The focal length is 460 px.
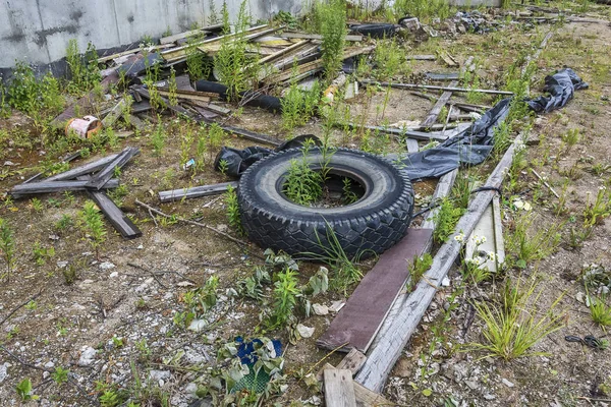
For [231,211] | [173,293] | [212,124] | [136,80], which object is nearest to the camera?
[173,293]

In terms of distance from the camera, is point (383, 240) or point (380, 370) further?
point (383, 240)

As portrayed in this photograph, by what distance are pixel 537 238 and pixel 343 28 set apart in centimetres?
505

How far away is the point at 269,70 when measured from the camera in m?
7.11

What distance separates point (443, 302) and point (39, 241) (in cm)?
316

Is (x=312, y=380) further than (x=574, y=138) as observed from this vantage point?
No

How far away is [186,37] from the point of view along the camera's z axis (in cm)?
767

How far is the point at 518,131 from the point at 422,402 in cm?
466

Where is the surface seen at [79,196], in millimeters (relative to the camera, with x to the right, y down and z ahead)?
(-2115, -62, 4297)

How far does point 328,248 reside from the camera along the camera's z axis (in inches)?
133

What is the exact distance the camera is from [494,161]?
17.3 ft

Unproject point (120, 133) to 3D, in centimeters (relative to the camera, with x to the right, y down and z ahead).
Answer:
(-226, -85, 559)

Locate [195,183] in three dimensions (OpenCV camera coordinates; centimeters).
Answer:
(-112, -20, 466)

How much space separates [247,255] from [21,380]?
164cm

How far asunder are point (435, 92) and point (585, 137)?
244 cm

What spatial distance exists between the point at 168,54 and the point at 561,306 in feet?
20.9

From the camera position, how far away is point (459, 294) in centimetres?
329

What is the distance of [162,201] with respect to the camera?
4273 millimetres

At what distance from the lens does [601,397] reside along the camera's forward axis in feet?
8.43

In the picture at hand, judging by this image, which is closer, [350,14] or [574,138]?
[574,138]

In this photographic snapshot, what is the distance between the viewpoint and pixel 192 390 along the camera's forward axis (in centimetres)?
248

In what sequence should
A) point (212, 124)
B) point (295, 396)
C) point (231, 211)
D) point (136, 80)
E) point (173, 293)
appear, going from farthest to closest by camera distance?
point (136, 80) → point (212, 124) → point (231, 211) → point (173, 293) → point (295, 396)

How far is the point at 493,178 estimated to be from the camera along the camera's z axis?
4.71 metres
